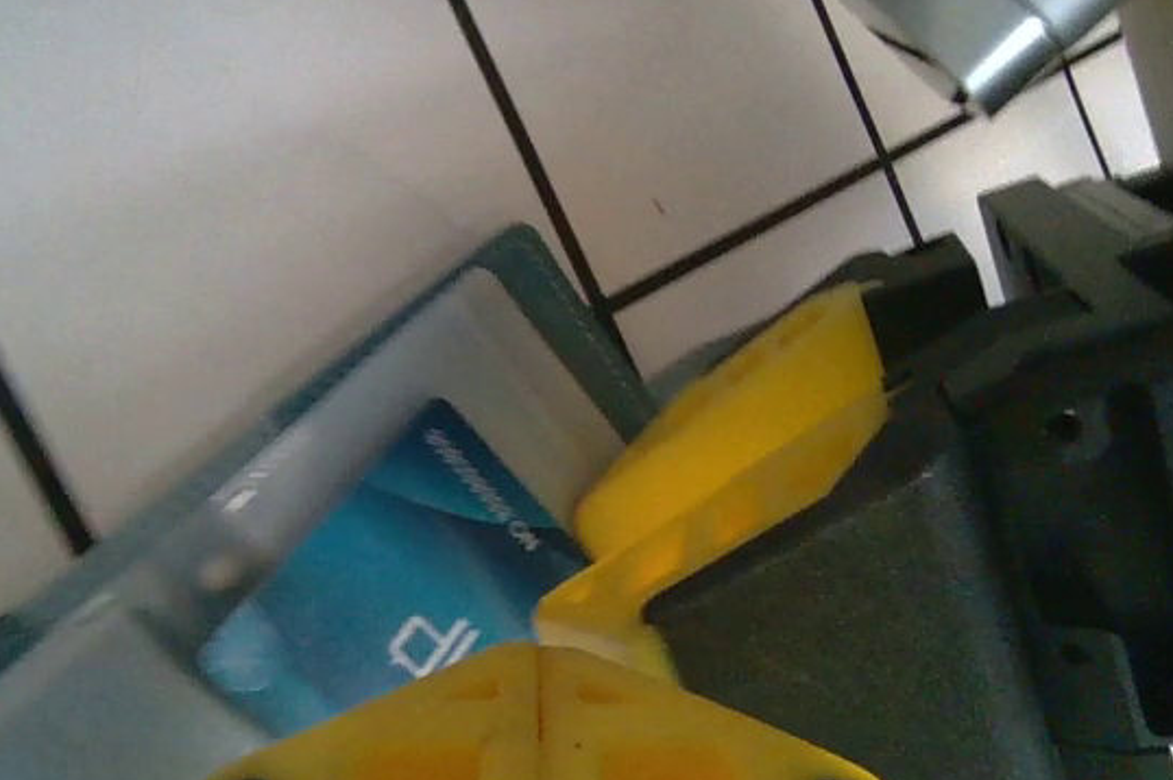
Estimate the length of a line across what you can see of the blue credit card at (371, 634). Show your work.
Real size ≈ 5.4 cm
Edge pixels: (277, 735), (517, 482)
Size in pixels = √((517 - 277)² + (735 - 482)²) = 349 px
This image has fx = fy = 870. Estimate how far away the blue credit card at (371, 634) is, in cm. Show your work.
Distance from the camera = focal length · real size / size in pixels = 870 · 5.4 / 349 = 13.5 cm
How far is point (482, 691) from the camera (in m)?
0.081
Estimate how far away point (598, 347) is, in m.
0.162
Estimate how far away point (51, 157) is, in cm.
12.7
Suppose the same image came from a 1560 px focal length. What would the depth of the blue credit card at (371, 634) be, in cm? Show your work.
Distance from the camera = focal length · real size / size in pixels = 1560 · 5.4 / 349 = 24.1 cm
